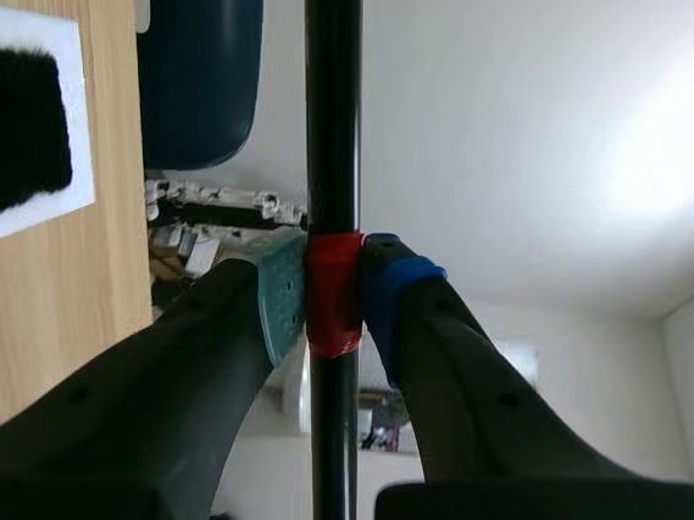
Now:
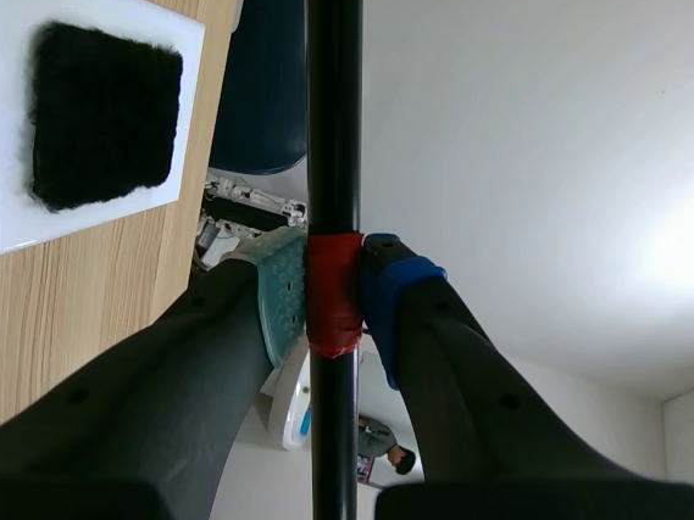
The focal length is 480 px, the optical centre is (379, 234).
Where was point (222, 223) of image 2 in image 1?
[198, 227]
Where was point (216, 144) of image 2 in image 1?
[149, 145]
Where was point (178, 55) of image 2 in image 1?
[49, 56]
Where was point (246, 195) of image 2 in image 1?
[215, 195]
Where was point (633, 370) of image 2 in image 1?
[626, 295]
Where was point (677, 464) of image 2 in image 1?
[681, 375]
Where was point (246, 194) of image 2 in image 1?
[215, 194]
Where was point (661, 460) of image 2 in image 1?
[665, 375]
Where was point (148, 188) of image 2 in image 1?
[51, 193]
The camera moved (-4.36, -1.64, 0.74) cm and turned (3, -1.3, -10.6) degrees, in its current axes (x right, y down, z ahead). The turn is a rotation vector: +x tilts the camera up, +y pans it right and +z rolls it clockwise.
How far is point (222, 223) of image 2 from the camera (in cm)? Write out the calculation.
Match in image 1: (198, 227)
Lens distortion: small
With the camera's turn undone = (198, 227) rotated by (-3, 1.3, 10.6) degrees = (213, 220)
Shift in x = 213 - 222 = -9 px, too small to triangulate
Depth by eye ≈ 211.5 cm
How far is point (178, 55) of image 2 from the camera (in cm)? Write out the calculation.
Match in image 1: (49, 56)
Lens distortion: small
With the camera's turn undone = (49, 56) rotated by (-3, 1.3, 10.6) degrees = (106, 32)
Shift in x = 106 - 178 = -72 px
Pixels from centre = 106 - 379 = -273 px
Depth = (focal length · move right - pixels from centre · move ahead) / shift = (480 · (-4.36) - (-273) · 0.74) / (-72) = (-2092.8 - (-202.02)) / (-72) = -1890.78 / (-72) = 26.3 cm
